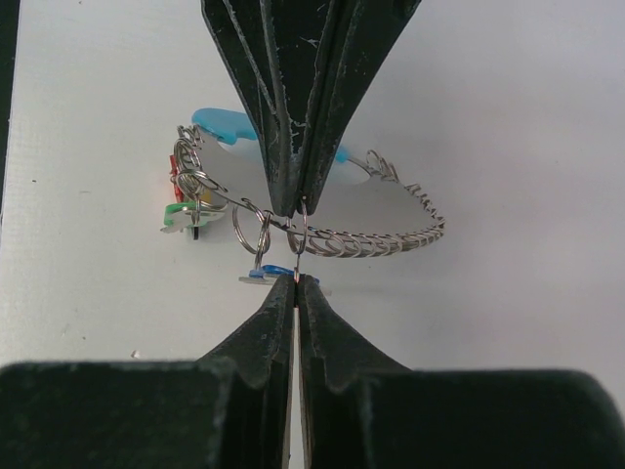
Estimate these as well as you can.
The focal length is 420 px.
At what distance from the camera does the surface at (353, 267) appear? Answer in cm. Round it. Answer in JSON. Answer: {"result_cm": 29}
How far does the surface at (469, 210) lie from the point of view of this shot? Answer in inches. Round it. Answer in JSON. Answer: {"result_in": 13}
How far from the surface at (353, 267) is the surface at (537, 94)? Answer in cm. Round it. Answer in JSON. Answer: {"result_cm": 25}
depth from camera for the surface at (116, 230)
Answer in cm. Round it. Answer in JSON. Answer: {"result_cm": 24}
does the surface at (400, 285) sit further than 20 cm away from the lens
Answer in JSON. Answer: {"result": true}
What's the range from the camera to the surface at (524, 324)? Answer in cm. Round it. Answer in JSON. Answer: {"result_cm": 33}
